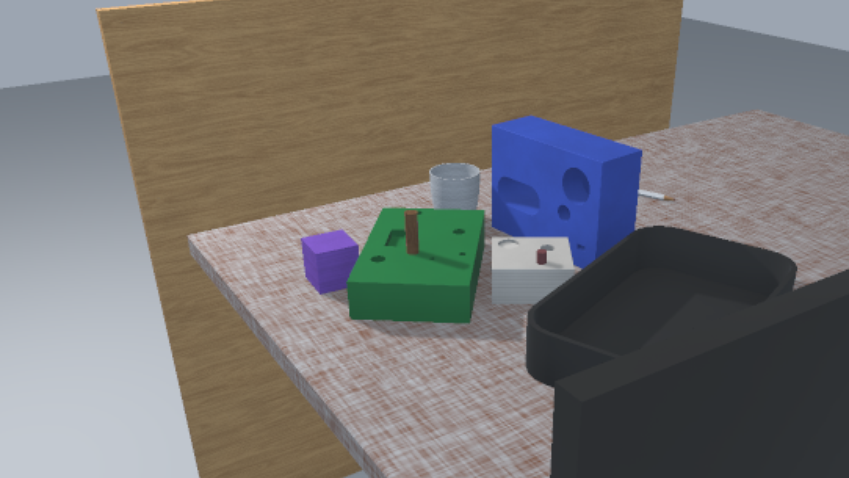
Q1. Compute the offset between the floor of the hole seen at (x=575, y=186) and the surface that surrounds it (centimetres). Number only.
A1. 3

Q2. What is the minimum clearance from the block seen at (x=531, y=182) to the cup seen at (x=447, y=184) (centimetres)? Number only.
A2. 2

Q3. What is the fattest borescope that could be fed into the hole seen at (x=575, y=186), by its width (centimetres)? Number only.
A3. 4

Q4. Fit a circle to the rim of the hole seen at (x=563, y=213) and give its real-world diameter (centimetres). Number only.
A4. 2

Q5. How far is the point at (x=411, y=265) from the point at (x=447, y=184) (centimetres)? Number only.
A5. 20

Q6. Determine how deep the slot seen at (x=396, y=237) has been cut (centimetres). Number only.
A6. 1

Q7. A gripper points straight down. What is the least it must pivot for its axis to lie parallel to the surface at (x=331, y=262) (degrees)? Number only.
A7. 0

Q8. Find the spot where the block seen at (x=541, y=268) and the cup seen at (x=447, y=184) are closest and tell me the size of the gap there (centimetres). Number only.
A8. 12

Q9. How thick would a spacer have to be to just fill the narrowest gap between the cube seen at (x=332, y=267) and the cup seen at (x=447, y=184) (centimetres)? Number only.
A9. 16

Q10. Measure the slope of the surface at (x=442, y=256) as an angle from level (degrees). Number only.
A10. 0

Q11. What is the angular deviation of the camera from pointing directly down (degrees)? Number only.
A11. 66

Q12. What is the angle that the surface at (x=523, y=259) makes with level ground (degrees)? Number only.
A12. 0

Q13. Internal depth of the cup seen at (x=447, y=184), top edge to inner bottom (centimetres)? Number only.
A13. 7

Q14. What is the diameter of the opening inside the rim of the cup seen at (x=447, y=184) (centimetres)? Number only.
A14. 6

